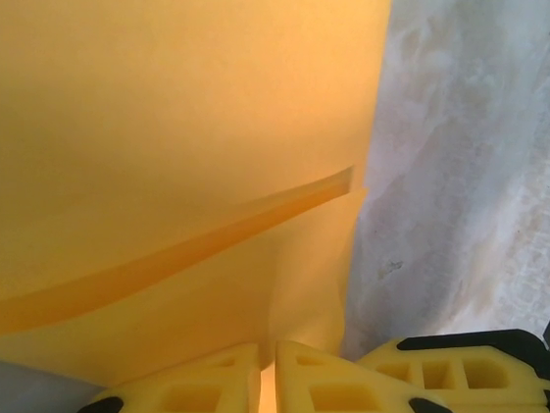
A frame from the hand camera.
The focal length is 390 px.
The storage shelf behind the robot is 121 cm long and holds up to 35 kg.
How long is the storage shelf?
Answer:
121 cm
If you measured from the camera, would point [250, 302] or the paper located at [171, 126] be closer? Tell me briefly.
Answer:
The paper located at [171, 126], I think.
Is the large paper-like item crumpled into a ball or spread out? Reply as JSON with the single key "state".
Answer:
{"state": "spread out"}
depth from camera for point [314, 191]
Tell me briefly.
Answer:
Estimated at 9.1 centimeters.
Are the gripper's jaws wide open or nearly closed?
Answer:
nearly closed
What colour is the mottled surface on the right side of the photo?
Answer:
The mottled surface is a pale greyish white.
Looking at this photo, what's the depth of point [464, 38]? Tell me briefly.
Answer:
Looks like 12.4 centimeters.
